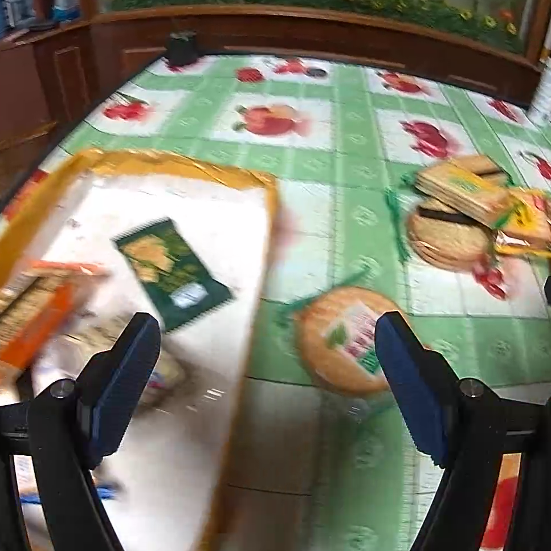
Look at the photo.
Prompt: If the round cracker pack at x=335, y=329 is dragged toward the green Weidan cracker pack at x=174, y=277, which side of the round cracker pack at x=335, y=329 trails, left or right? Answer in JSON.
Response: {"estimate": "right"}

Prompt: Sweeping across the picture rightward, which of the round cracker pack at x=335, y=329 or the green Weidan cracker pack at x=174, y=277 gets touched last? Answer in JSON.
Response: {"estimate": "the round cracker pack"}

